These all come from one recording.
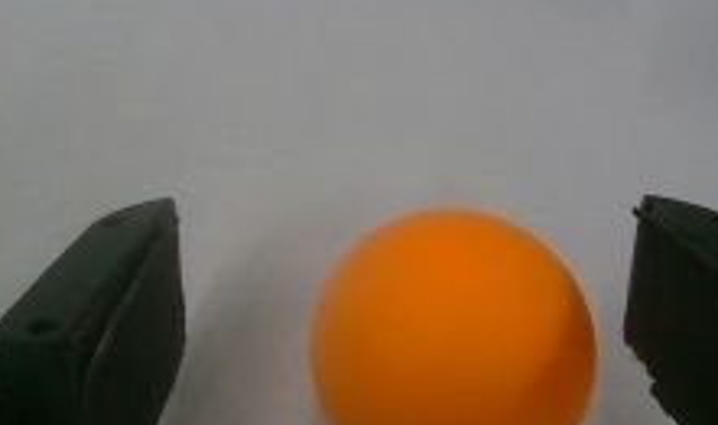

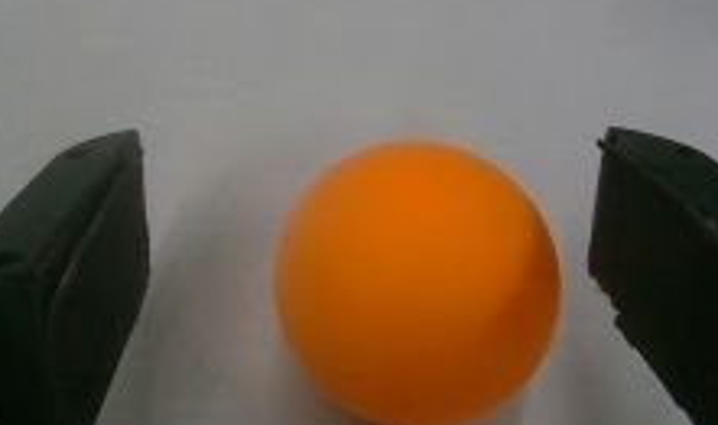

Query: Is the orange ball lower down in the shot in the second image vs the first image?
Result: No.
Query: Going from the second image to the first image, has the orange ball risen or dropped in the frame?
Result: Dropped.
